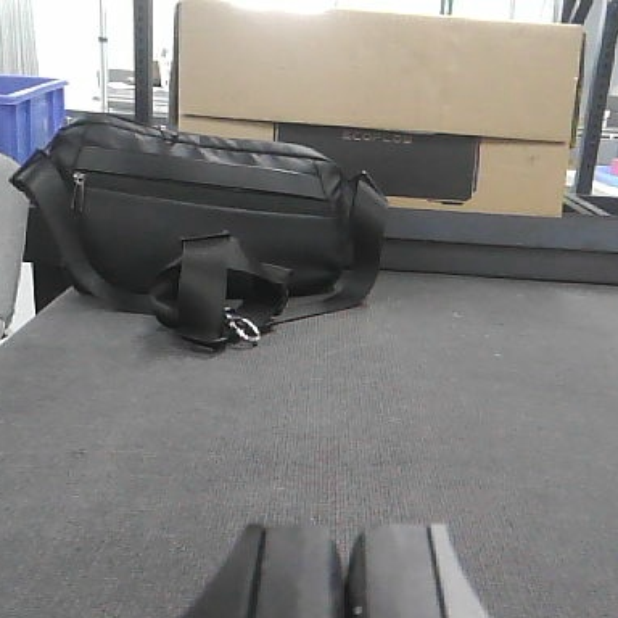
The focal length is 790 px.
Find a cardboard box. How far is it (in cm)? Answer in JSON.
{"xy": [454, 108], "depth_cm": 89.3}
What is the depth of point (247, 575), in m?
0.093
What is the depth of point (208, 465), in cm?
46.6
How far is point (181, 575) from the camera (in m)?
0.366
